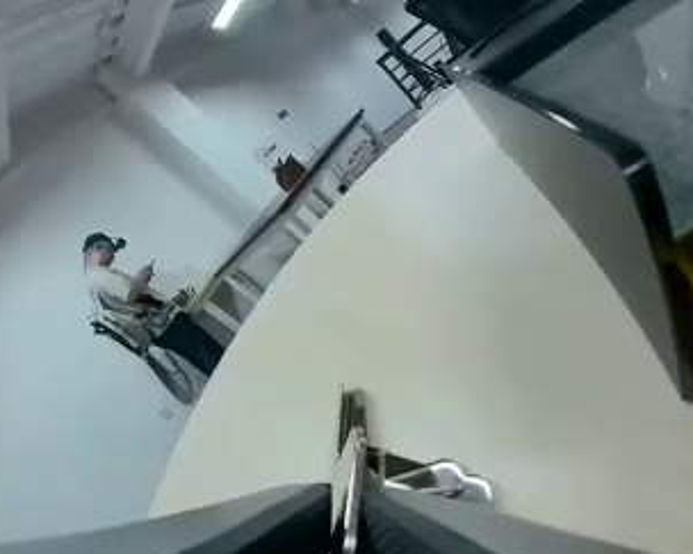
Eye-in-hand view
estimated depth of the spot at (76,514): 169.8 cm.
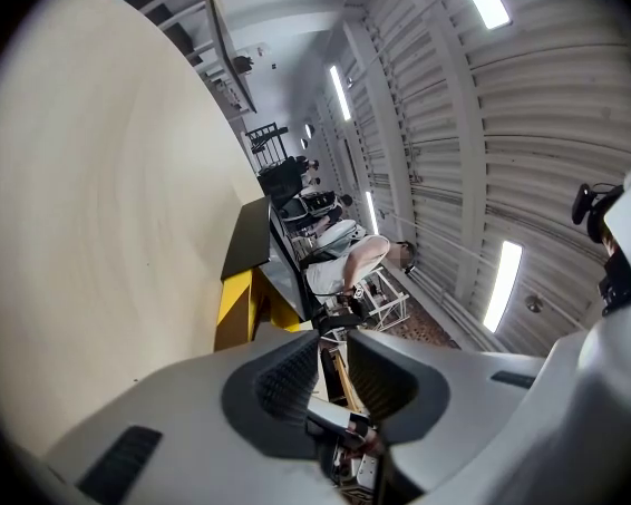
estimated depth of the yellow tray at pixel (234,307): 19.5 cm.
